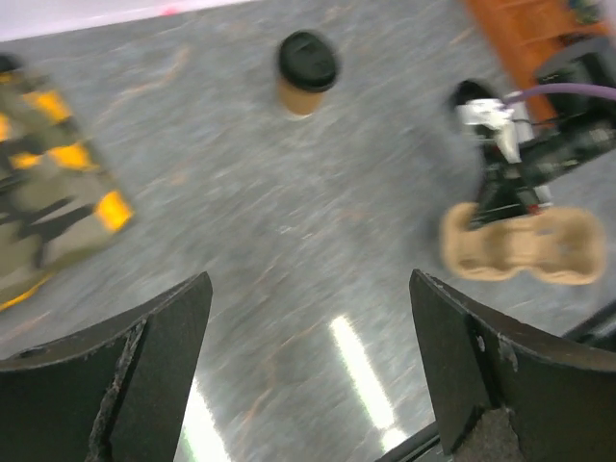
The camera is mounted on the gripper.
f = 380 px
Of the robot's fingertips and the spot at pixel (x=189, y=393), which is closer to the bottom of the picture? The spot at pixel (x=189, y=393)
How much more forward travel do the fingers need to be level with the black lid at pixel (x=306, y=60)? About 40.1 cm
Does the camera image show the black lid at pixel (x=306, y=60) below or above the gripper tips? Above
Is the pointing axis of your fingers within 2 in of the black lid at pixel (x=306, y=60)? No
